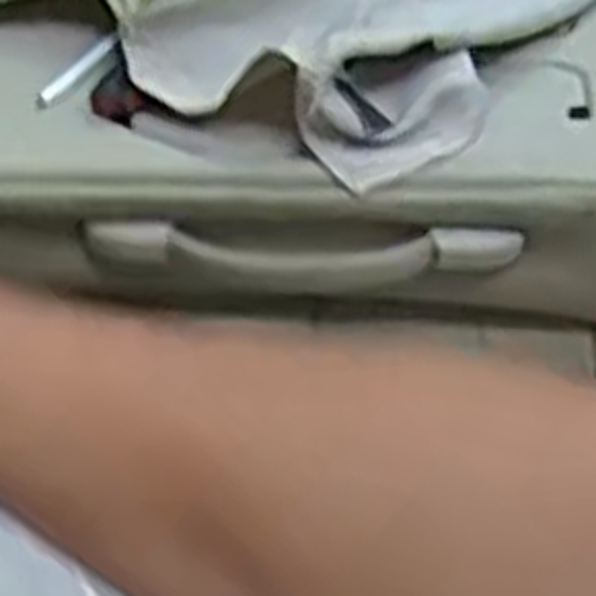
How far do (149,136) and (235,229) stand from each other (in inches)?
2.90

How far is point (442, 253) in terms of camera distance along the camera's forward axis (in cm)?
89.8

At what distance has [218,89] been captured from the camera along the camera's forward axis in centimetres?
88.7

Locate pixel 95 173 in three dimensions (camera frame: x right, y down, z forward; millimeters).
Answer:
(-117, -72, 887)

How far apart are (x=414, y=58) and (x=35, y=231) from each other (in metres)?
0.240

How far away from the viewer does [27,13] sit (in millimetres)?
956

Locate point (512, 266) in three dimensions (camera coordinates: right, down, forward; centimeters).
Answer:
(12.5, -1.9, 92.3)

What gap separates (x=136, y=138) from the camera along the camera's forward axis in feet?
2.938

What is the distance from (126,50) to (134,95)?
28 millimetres

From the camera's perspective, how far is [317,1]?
2.991ft

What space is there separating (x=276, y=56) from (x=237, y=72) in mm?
35

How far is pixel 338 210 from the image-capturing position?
2.913 ft

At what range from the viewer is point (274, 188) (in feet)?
2.893

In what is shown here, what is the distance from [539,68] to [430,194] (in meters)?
0.112

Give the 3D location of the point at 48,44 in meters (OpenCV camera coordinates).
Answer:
(-0.153, -0.156, 0.939)

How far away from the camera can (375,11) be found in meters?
0.930

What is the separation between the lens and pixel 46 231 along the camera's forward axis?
903mm
